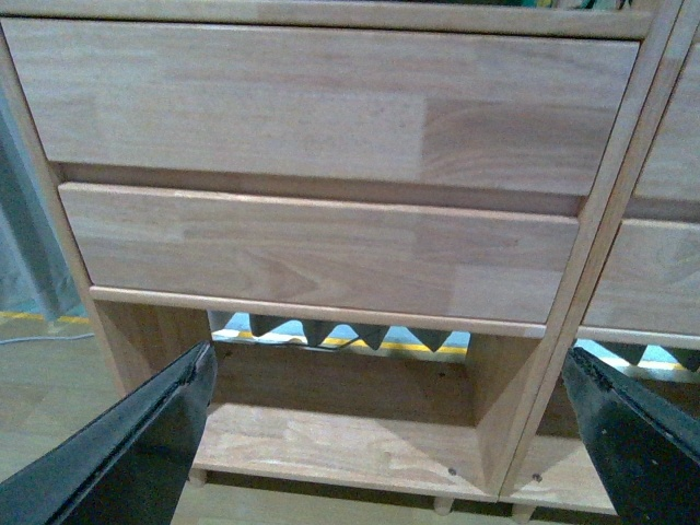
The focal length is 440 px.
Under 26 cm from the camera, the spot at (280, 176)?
No
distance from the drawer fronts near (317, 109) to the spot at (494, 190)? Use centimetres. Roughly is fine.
It's about 18 cm.
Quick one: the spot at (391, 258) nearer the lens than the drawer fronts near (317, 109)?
No
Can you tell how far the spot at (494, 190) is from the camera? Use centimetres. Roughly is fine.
42 cm, roughly.
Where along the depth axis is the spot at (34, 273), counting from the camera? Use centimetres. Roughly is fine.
Roughly 106 cm from the viewpoint.
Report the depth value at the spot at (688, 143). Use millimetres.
Roughly 380 mm.
